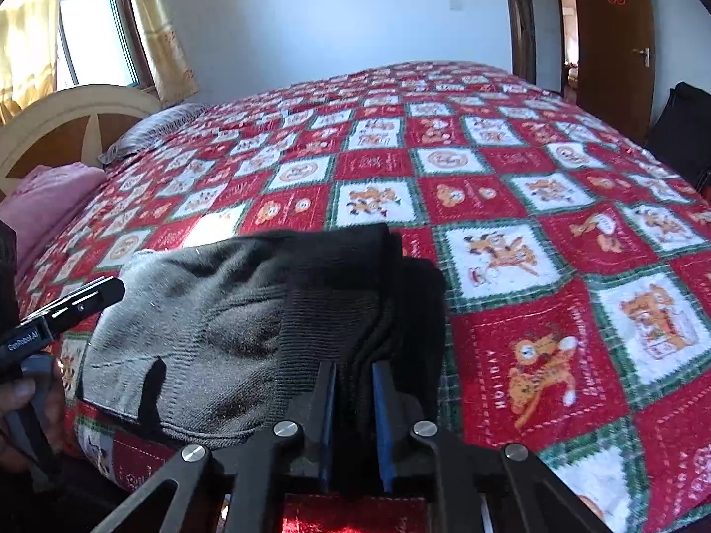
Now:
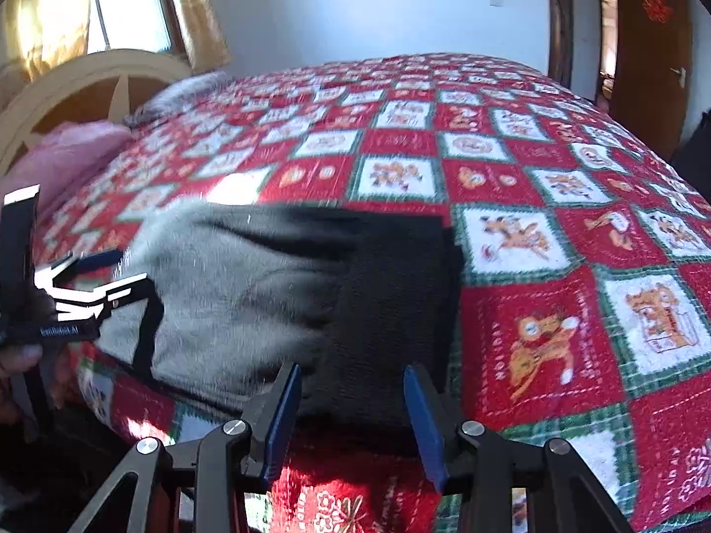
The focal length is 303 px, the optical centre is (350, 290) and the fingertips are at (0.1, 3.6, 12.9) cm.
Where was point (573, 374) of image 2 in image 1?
[576, 395]
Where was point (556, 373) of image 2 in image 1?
[559, 397]
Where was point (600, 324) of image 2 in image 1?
[597, 338]
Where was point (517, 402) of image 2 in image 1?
[522, 432]
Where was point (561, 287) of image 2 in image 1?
[554, 303]
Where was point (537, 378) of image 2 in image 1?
[540, 404]
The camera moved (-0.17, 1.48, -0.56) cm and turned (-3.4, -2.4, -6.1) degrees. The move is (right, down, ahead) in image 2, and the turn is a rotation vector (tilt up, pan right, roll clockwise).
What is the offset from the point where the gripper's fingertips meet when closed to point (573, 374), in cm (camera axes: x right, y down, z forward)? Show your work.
Match in image 1: (576, 395)
Lens distortion: too large to triangulate
Estimated depth ≈ 11.6 cm
Right of the camera ≈ 11.1 cm
Down from the camera ≈ 4.2 cm
From the fingertips = (right, down, depth) - fingertips = (11.1, 4.2, 11.6) - (0.1, 3.6, 12.9) = (11.0, 0.6, -1.3) cm
Is that point where the fingertips would close? no
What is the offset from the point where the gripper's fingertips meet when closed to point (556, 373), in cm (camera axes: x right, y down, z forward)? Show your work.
Match in image 1: (559, 397)
Lens distortion: too large to triangulate
Estimated depth ≈ 12.0 cm
Right of the camera ≈ 10.2 cm
Down from the camera ≈ 4.1 cm
From the fingertips = (right, down, depth) - fingertips = (10.2, 4.1, 12.0) - (0.1, 3.6, 12.9) = (10.1, 0.5, -0.9) cm
Is that point where the fingertips would close? no
